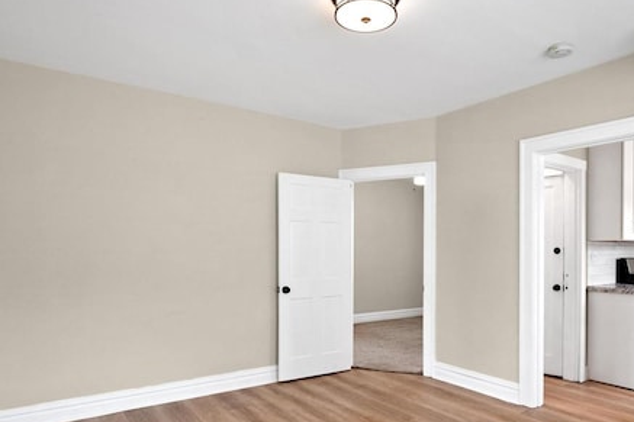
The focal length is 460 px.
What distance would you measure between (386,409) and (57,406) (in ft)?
8.26

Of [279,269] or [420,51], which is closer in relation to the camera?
[420,51]

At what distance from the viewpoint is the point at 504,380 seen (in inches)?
150

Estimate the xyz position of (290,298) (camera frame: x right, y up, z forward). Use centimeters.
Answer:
(-25, -88, 467)

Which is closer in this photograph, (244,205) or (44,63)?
(44,63)

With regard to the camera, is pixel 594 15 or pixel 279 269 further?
pixel 279 269

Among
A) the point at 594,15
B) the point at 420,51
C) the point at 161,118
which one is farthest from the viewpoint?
the point at 161,118

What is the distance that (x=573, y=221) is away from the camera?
14.4ft

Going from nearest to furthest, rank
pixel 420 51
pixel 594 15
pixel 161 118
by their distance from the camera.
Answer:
pixel 594 15 → pixel 420 51 → pixel 161 118

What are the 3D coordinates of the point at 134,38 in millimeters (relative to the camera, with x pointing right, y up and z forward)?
(-1163, 1108, 3272)

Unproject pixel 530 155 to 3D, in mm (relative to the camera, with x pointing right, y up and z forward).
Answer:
(1789, 461, 3748)

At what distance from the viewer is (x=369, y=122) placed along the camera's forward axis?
5.03m

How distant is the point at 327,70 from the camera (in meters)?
3.65

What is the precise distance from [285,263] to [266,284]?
0.95 feet

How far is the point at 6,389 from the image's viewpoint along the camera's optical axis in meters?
3.54

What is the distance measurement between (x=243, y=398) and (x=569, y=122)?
359 cm

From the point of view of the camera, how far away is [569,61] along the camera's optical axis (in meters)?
3.26

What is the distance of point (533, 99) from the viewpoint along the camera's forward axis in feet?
12.3

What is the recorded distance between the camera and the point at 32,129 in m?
3.77

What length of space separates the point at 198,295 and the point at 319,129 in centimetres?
217

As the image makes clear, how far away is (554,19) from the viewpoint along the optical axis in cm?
271

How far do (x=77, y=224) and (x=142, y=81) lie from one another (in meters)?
1.25

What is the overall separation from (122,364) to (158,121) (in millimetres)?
2068
